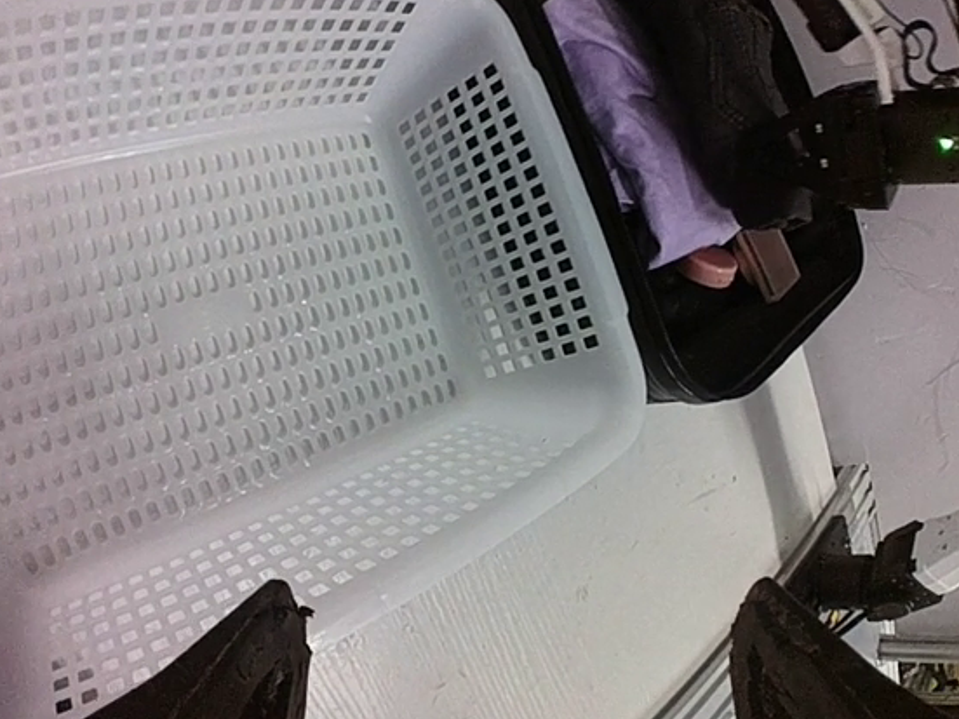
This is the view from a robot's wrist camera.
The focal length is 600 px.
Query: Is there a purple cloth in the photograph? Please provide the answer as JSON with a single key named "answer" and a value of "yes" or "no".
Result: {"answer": "yes"}
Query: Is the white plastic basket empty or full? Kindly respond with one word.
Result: Empty
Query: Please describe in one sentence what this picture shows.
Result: A white perforated plastic basket stands on a pale surface beside a black container holding fabric and small objects, with dark gripper parts visible at the lower edge and other robotic equipment at the right.
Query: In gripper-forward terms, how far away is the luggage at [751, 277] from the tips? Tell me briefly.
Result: Something like 37.0 centimeters.
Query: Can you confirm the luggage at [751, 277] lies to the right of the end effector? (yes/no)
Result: Yes.
